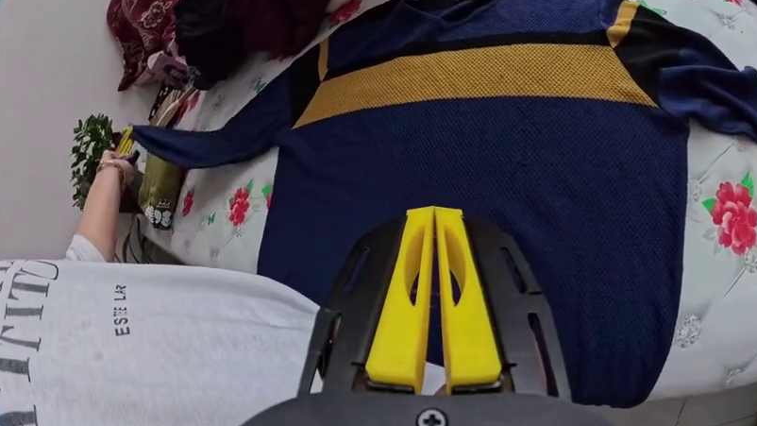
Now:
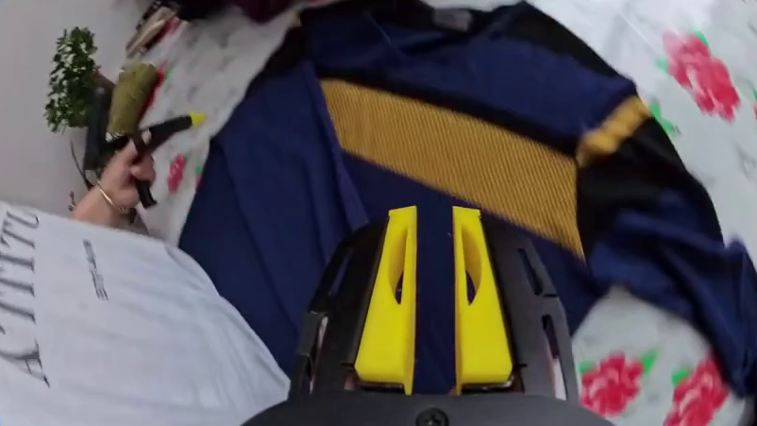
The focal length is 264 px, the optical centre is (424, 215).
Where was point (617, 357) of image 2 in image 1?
[726, 187]
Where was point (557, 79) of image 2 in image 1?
[568, 4]
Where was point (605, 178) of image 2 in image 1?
[635, 50]
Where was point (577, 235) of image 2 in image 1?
[641, 91]
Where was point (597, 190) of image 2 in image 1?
[635, 59]
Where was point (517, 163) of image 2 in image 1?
[572, 60]
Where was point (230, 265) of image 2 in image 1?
[328, 255]
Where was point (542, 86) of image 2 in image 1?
[560, 10]
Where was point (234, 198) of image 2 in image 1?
[318, 190]
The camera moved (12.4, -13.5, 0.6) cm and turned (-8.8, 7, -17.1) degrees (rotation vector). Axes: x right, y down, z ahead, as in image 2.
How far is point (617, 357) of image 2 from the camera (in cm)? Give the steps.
Same point in image 1: (726, 187)
Lens distortion: too large to triangulate
Depth ≈ 24.3 cm
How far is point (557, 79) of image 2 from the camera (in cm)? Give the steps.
Same point in image 1: (568, 4)
Lens distortion: too large to triangulate
Depth ≈ 27.9 cm
